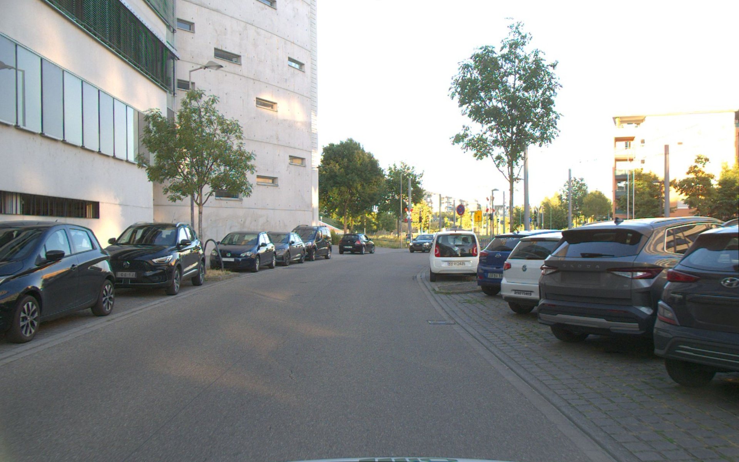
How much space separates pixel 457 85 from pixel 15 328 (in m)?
13.8

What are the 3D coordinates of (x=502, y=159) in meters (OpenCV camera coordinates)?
(3.64, -1.85, 17.81)

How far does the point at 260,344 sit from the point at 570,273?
422 centimetres

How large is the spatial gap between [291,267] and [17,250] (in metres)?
17.7

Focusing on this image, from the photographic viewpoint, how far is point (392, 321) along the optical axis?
11093mm

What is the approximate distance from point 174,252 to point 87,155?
9467mm

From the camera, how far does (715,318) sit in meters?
5.03

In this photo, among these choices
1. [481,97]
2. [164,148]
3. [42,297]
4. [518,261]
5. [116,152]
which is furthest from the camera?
[116,152]

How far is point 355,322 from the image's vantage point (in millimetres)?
10968

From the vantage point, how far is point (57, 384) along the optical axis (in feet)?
20.6

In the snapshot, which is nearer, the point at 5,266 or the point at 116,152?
the point at 5,266

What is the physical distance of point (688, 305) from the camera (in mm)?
5483

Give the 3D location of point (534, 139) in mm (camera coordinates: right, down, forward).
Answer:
(4504, -2363, 17585)

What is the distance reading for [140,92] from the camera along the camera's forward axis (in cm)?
2673

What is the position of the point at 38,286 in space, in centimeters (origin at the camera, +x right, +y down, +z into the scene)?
(-458, 77, 844)

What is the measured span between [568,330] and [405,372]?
2.64 metres

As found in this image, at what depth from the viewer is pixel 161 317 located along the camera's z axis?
11.0 m

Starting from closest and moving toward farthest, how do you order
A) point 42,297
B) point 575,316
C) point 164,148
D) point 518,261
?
point 575,316
point 42,297
point 518,261
point 164,148

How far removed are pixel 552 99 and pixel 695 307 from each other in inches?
492

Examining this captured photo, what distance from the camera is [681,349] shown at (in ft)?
18.2

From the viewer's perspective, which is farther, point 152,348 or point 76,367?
point 152,348

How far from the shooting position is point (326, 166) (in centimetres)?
6745

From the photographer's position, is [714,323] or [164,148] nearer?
[714,323]
